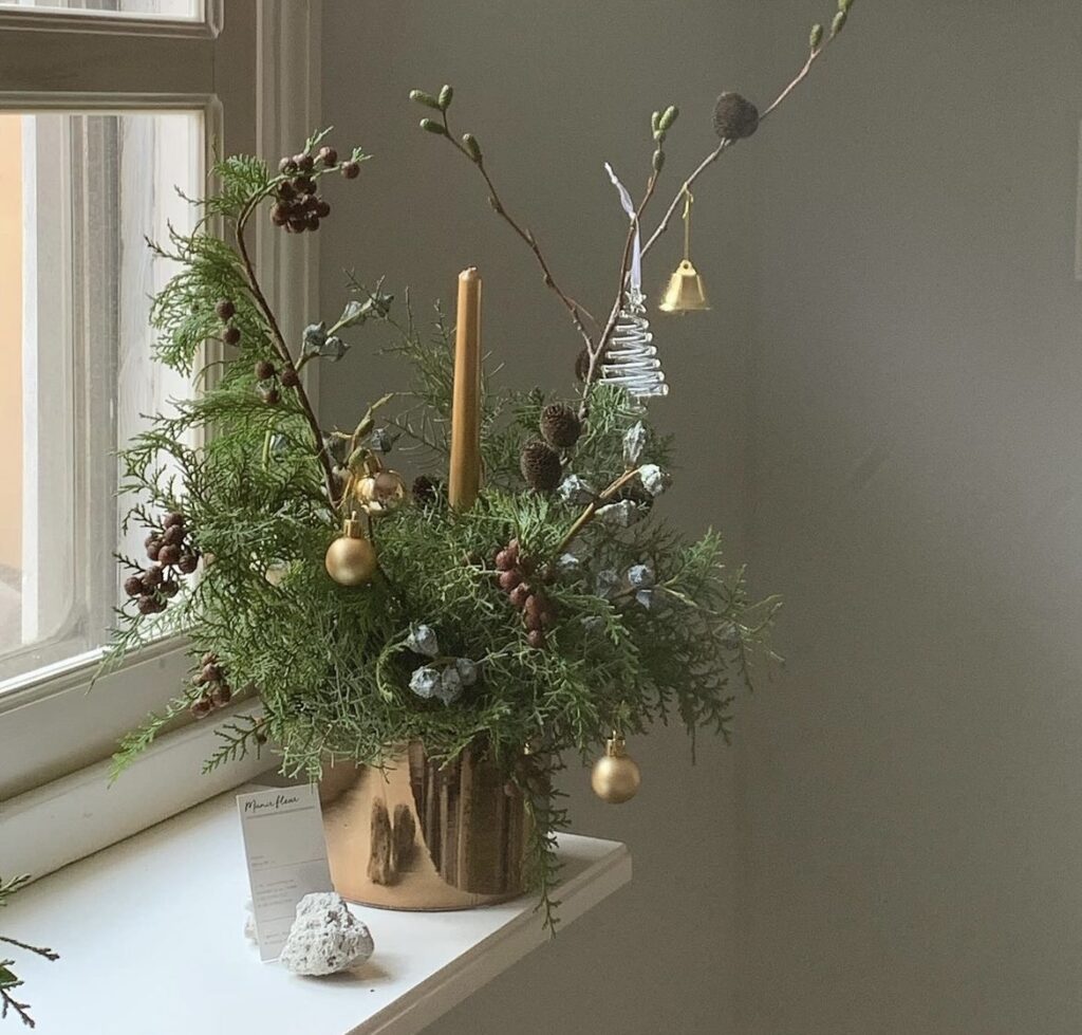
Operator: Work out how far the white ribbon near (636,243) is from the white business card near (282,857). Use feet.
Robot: Approx. 1.4 ft
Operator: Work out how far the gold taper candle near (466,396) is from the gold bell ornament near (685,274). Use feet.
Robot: Approx. 0.5 ft
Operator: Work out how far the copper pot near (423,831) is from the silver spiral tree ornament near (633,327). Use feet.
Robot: Approx. 1.1 ft
